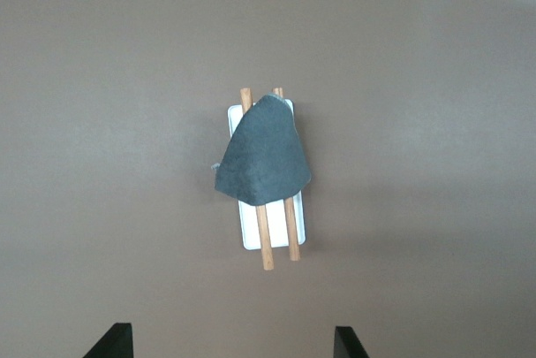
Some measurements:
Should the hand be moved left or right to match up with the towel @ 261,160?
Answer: right
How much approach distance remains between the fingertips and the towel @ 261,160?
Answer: 28.5 centimetres
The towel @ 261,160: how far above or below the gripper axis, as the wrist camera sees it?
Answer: 10.9 centimetres up
